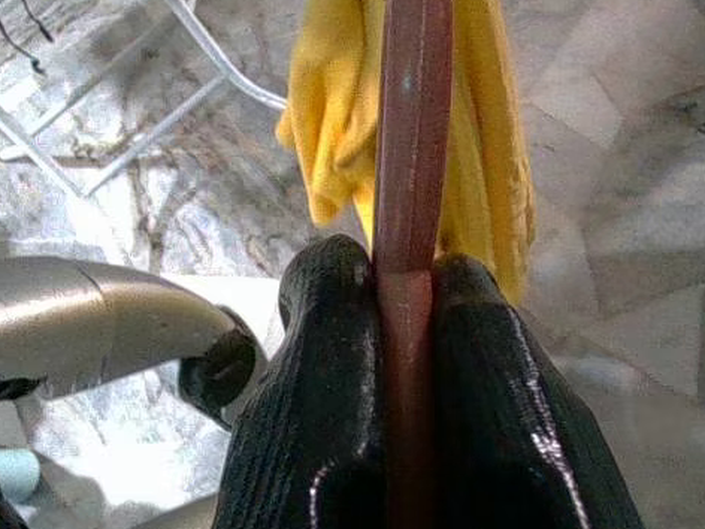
(1) How far from the camera would you say pixel (689, 444) is, in cm?
Solution: 77.8cm
(2) Work out how far pixel (356, 345) is from the camera's viewpoint. In cm, please.
Solution: 6.7cm
(3) closest to cam between pixel (263, 29) and pixel (593, 198)?
Solution: pixel (593, 198)
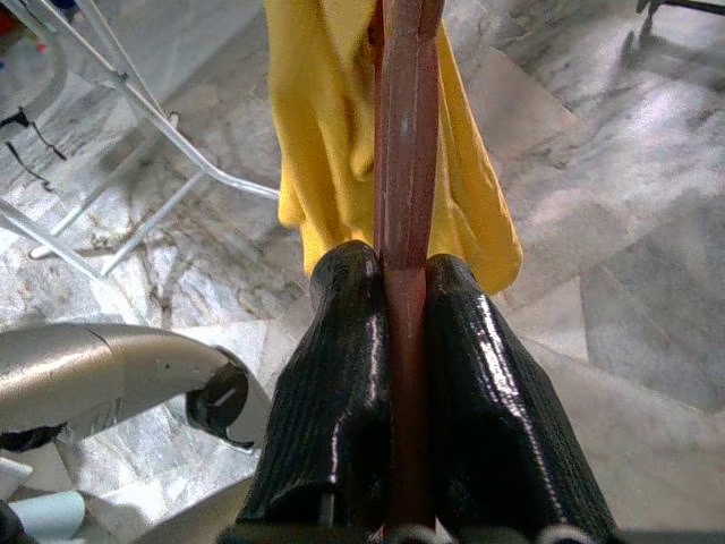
(4) How far from the camera would you say pixel (657, 332) is, in cm?
Solution: 80.1cm
(5) Work out how far pixel (663, 436) is from the camera's viewpoint. In cm, please.
Solution: 73.3cm
(6) closest to cam between pixel (287, 260) and pixel (50, 195)?
Solution: pixel (287, 260)
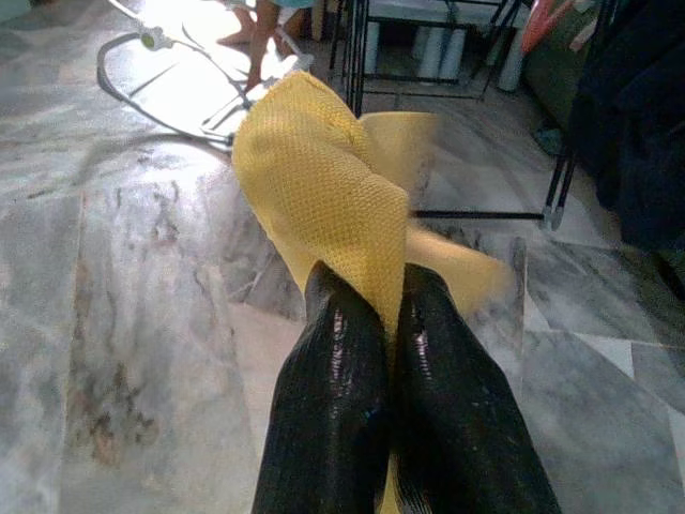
(7) How far from the camera would you say pixel (57, 397) is, in cm?
Solution: 75.0cm
(8) Work out how far pixel (336, 270) is from the camera's viewpoint. In cm, please.
Solution: 7.7cm
(9) closest to cam between pixel (245, 238) and pixel (109, 290)?
Solution: pixel (109, 290)
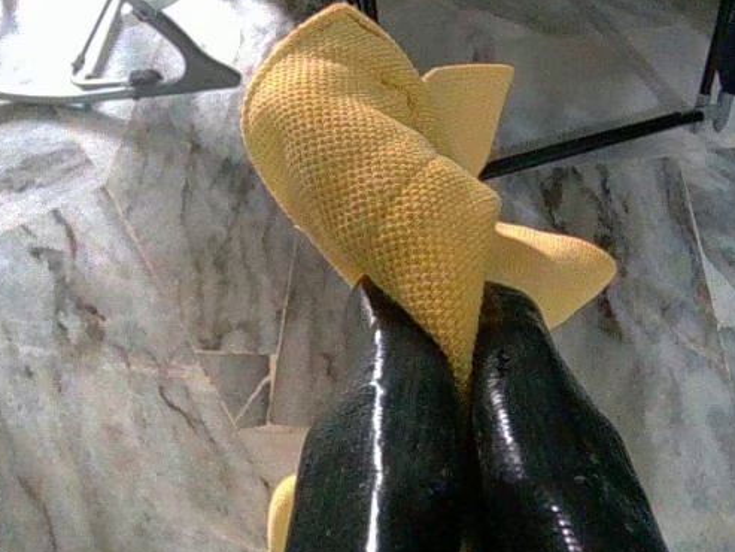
(10) How far from the camera would you say pixel (507, 373) is, in cm?
Solution: 6.1cm
(11) Work out how far pixel (6, 33) is from the camera's viewpoint. In cm, please.
Solution: 106.2cm
(12) closest to cam between pixel (136, 172) and pixel (137, 394)?
Solution: pixel (137, 394)
